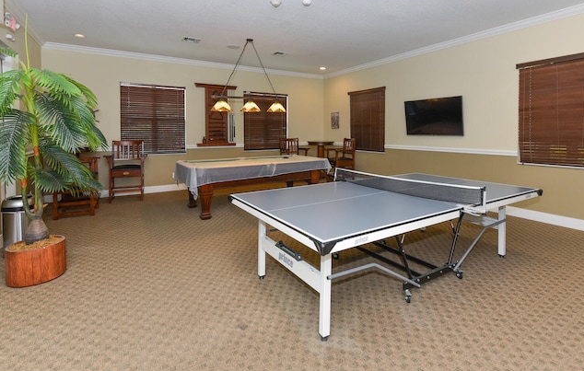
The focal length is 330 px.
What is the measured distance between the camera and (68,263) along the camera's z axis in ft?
10.5

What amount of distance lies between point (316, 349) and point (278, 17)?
13.3 feet

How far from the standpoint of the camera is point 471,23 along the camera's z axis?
467 centimetres

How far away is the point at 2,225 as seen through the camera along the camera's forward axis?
358cm

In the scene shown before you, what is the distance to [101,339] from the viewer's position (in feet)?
6.67

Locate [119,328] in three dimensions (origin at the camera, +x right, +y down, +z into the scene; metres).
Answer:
(-1.11, 0.92, 2.15)

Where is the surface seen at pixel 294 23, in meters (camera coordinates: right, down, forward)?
(0.03, -2.26, 4.66)

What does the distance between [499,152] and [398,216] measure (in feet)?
12.6

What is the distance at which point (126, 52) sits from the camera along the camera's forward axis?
6278 millimetres

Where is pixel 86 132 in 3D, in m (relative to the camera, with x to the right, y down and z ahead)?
(-1.71, -0.44, 2.77)

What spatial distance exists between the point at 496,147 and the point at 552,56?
4.44ft

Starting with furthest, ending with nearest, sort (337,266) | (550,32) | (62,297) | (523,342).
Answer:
(550,32), (337,266), (62,297), (523,342)

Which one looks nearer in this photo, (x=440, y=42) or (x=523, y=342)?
(x=523, y=342)

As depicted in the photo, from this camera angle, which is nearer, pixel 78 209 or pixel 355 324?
pixel 355 324

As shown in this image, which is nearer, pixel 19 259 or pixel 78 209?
pixel 19 259

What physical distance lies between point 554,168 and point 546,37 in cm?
174

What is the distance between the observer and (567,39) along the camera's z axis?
420 centimetres

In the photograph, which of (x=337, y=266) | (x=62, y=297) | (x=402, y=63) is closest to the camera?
(x=62, y=297)

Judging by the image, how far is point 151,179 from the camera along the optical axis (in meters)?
6.82

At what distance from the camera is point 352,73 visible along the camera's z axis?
25.2 feet

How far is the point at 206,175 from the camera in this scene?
14.9ft

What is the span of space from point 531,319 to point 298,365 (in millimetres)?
1613

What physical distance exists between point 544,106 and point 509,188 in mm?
2175
